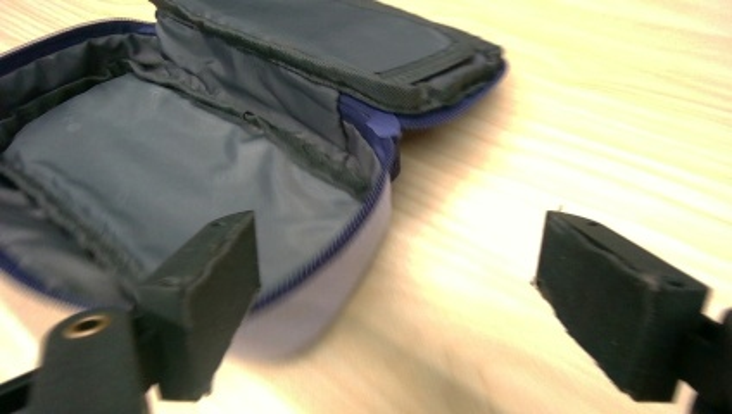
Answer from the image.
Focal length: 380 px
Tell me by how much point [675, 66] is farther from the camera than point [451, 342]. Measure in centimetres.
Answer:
approximately 5 centimeters
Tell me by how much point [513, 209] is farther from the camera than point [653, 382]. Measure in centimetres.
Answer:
approximately 10 centimeters
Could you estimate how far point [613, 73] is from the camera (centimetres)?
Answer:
approximately 20 centimeters
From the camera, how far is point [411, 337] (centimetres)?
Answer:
approximately 14 centimeters
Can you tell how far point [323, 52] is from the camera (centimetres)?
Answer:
approximately 16 centimeters
